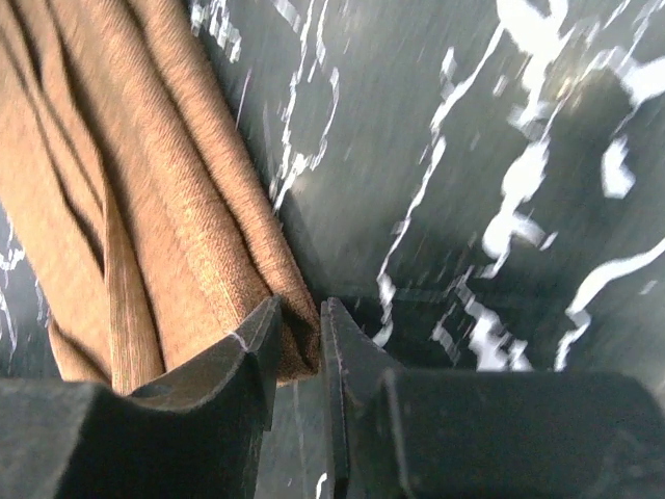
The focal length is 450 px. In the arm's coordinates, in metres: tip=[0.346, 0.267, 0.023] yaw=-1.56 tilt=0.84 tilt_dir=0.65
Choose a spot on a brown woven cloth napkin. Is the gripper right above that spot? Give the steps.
Brown woven cloth napkin: at (77, 77)
Going straight down, the gripper lands at: (300, 306)
Gap right in the picture ≈ -0.114 m
Gap up in the picture ≈ 0.081 m
Picture right, in the arm's axes = (cos(yaw), sin(yaw)) = (cos(-1.56), sin(-1.56)) = (0.011, -1.000)
Picture up, in the arm's axes = (-sin(yaw), cos(yaw)) = (1.000, 0.011)
Move = gap right × picture right + gap up × picture up = -0.114 × (0.011, -1.000) + 0.081 × (1.000, 0.011) = (0.080, 0.115) m
Goal = tip + move = (0.346, 0.267) + (0.080, 0.115) = (0.426, 0.382) m
Distance to move = √(0.080² + 0.115²) = 0.140 m
Lined up (within 0.02 m)? 0.140 ≥ 0.02, so no
